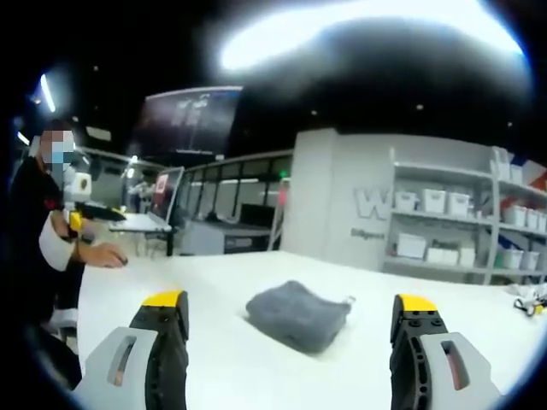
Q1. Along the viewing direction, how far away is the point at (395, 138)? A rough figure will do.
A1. In camera coordinates, the point at (395, 138) has a depth of 2.3 meters.

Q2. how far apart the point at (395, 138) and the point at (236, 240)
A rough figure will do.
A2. The straight-line distance between the point at (395, 138) and the point at (236, 240) is 2.9 meters.

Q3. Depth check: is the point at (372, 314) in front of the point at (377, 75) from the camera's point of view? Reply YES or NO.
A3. YES.

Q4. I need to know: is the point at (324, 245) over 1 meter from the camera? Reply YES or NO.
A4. YES.

